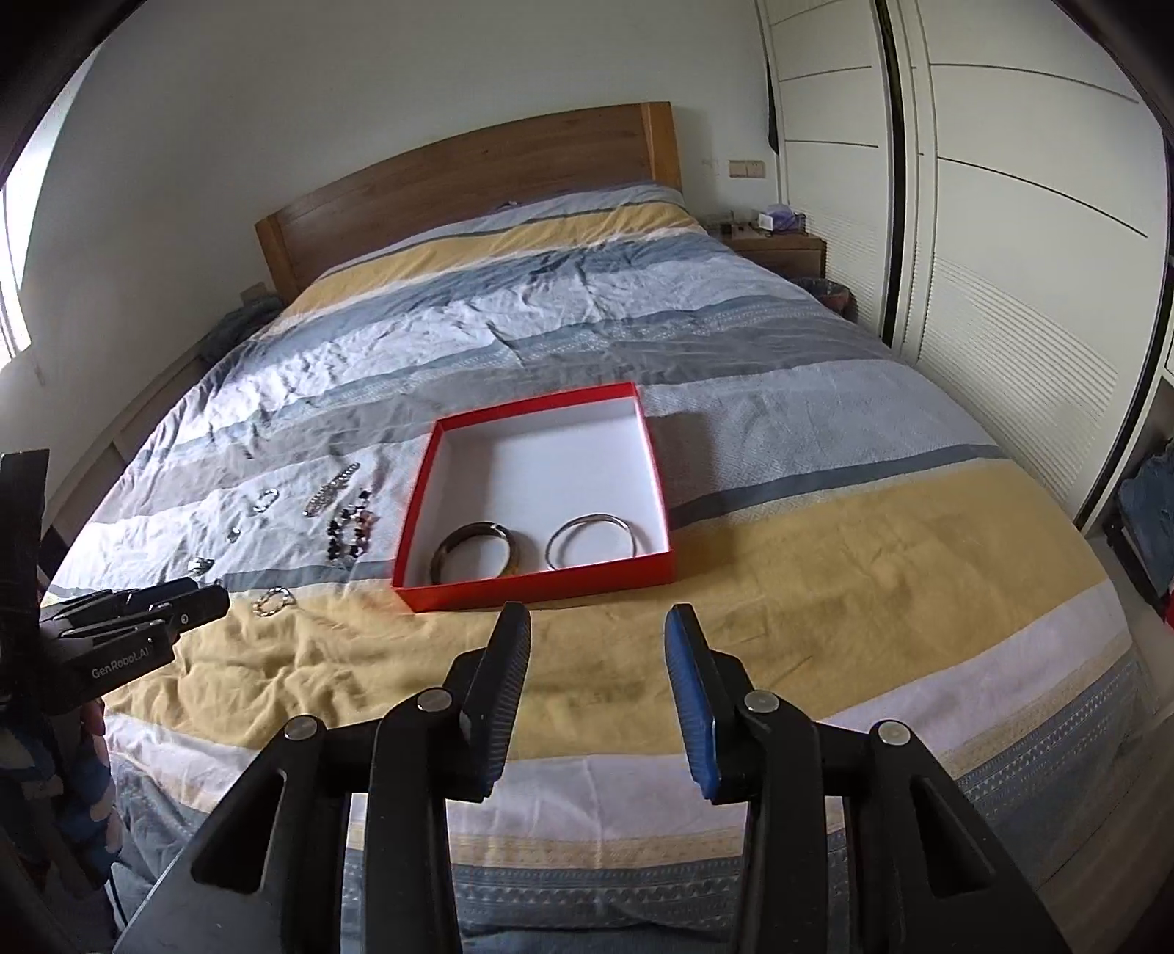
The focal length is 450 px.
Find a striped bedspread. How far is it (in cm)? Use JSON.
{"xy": [878, 564], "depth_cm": 27.8}
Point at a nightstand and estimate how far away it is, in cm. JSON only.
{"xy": [789, 253], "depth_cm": 144.9}
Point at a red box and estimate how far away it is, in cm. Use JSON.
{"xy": [527, 465], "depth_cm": 42.7}
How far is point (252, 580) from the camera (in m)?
0.368
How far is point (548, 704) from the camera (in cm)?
25.8
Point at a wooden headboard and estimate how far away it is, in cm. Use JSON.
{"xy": [462, 177], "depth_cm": 141.0}
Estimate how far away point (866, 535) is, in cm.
29.9
